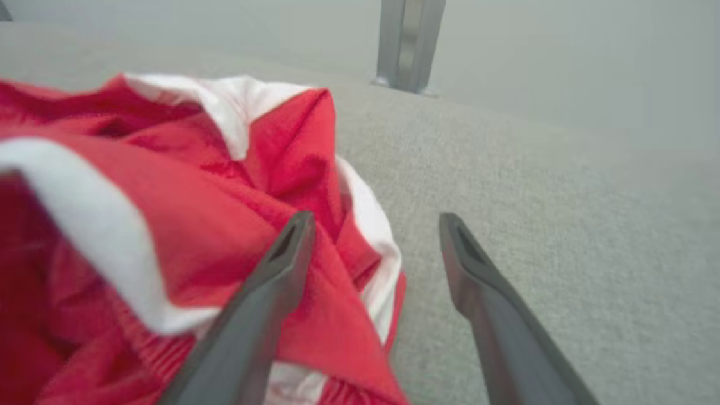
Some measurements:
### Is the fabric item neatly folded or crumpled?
The fabric item is crumpled.

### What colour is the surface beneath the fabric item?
The surface is grey.

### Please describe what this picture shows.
The picture shows a crumpled red and white garment lying on a grey surface, with two dark gripper fingers in the foreground and a metal post in the background.

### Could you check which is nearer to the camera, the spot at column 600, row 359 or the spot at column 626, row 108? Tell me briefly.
The nearer one is the spot at column 600, row 359.

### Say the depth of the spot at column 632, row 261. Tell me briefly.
Roughly 15.0 centimeters from the viewpoint.

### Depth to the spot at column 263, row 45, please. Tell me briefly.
Approximately 59.1 centimeters.

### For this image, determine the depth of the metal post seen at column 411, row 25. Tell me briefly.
That's 49.5 centimeters.

